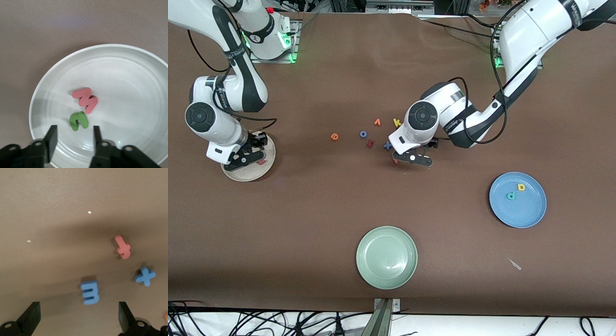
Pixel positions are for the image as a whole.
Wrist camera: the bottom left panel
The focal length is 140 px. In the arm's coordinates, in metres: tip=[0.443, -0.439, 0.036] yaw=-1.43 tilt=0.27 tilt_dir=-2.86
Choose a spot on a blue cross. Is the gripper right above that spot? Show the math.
Blue cross: pixel (145, 276)
Going straight down, the gripper lands at: (80, 284)
Gap right in the image: about 0.100 m
Gap up in the image: about 0.010 m
Image right, in the arm's axes = (cos(yaw), sin(yaw)) = (cos(-1.43), sin(-1.43)) = (0.140, -0.990)
Image up, in the arm's axes = (-sin(yaw), cos(yaw)) = (0.990, 0.140)
Move = gap right * image right + gap up * image up = 0.100 * (0.140, -0.990) + 0.010 * (0.990, 0.140) = (0.024, -0.098) m
New position = tip + move = (0.443, -0.439) + (0.024, -0.098) = (0.467, -0.537) m
Length of the move = sqrt(0.024^2 + (-0.098)^2) = 0.101 m
Lined up (within 0.02 m)? 0.101 >= 0.02, so no
